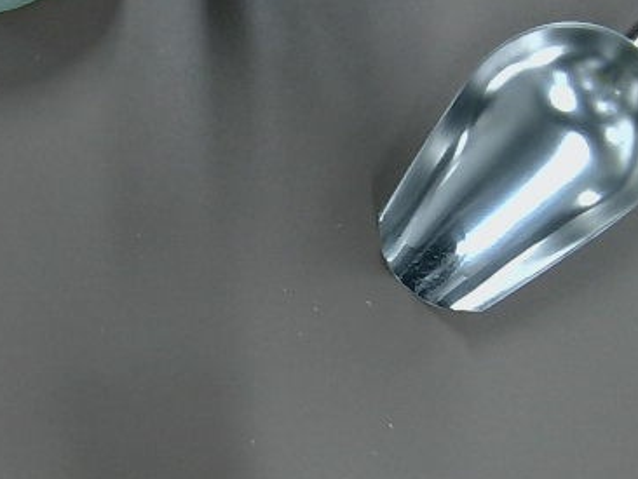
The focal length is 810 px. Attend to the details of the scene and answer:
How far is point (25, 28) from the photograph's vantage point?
440 mm

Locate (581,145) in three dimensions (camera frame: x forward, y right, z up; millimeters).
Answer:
(406, 124, 44)

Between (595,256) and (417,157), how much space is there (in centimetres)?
10.3

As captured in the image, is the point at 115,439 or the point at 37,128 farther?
the point at 37,128

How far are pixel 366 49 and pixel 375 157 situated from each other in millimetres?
58

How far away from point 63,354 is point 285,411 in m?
0.121

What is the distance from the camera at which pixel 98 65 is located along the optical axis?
1.434 feet

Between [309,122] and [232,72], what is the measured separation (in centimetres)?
5.0

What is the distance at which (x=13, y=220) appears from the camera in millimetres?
423

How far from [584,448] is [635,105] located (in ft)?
0.542

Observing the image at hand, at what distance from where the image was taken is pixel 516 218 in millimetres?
401

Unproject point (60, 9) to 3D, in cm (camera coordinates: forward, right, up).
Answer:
(44.2, -14.3, 12.7)

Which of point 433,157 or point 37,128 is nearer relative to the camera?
point 433,157

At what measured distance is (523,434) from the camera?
406 millimetres

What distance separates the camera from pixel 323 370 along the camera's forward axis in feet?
1.347

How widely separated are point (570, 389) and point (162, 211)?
225 mm

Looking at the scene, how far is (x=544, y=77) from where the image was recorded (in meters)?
0.407

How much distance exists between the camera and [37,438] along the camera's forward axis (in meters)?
0.404

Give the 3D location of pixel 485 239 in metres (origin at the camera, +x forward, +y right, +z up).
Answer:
(0.402, 0.080, 0.000)

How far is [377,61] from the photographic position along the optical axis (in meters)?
0.437
